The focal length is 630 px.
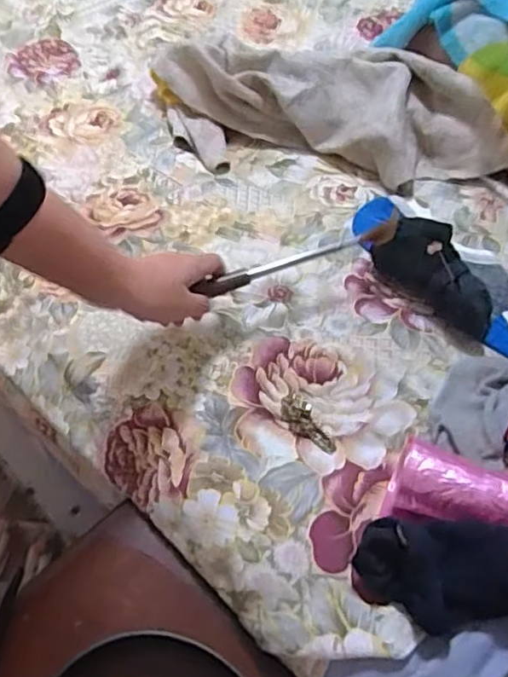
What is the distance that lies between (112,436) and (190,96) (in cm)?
41.7

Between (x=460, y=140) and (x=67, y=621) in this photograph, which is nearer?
(x=67, y=621)

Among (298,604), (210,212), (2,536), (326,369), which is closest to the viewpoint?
(298,604)

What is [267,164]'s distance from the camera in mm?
709

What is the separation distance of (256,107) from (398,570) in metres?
0.510

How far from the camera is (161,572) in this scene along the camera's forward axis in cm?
50.1

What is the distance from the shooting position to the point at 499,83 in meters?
0.687

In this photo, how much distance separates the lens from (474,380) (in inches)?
21.40

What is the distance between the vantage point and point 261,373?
0.552 metres

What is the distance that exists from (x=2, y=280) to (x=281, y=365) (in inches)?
12.09

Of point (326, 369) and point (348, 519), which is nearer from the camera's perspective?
point (348, 519)

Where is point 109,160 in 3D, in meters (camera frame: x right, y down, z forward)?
(-0.168, -0.206, 0.700)

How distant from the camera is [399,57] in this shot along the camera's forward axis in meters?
0.709

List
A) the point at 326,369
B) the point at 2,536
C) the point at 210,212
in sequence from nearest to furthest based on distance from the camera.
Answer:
the point at 326,369 → the point at 210,212 → the point at 2,536

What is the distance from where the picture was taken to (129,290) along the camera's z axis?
44.9 centimetres

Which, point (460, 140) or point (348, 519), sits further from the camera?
point (460, 140)

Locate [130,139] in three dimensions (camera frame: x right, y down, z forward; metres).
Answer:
(-0.148, -0.238, 0.720)

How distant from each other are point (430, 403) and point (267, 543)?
17.9 centimetres

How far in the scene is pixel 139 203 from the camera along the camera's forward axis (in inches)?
25.92

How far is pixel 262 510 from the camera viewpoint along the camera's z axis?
483 mm

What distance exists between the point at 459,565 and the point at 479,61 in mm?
527

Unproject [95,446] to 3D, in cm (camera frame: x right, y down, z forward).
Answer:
(-14.1, 9.4, 54.7)

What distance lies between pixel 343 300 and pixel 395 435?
5.29 inches
